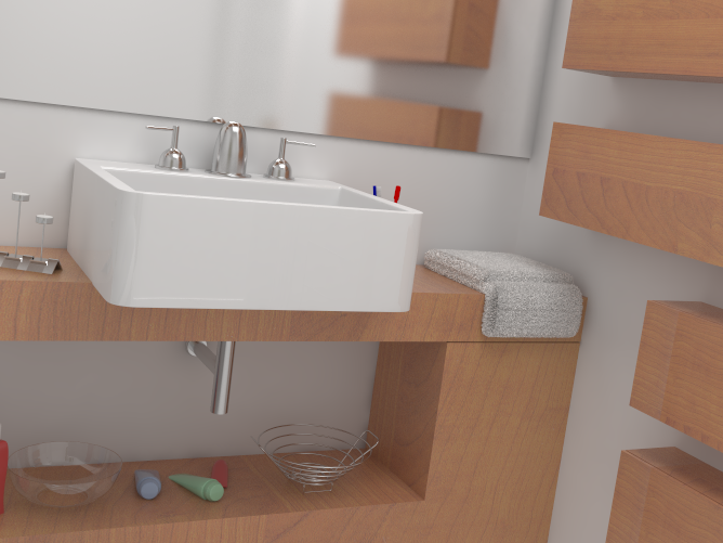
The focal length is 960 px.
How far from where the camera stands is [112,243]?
6.01ft

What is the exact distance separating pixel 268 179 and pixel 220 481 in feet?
2.47

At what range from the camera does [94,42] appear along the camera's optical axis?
7.26 ft

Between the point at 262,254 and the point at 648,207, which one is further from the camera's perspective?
the point at 648,207

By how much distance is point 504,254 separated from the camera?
8.95 ft

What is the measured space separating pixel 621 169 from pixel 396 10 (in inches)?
29.6

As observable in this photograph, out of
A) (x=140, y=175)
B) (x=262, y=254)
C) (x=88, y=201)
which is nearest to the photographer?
(x=262, y=254)

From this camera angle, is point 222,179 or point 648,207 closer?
point 648,207

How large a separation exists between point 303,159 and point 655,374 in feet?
3.39

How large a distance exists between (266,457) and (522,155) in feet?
3.67

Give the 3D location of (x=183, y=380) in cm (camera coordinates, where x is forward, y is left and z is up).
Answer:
(249, 46, -28)

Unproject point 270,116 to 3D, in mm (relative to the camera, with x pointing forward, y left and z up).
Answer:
(2427, 231, 392)

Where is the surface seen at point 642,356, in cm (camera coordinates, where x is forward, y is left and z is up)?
(212, -63, -19)

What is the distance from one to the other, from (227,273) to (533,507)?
121cm

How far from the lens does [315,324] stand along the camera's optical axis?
222cm

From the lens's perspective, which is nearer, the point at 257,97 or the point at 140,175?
the point at 140,175

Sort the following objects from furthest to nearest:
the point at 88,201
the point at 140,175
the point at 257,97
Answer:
1. the point at 257,97
2. the point at 140,175
3. the point at 88,201

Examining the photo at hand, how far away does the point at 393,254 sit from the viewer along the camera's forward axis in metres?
2.05

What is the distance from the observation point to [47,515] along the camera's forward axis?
214 cm

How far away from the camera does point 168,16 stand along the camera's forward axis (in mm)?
2267

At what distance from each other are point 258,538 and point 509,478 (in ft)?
2.29

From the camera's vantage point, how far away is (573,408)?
2.59 metres

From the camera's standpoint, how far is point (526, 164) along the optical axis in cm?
280
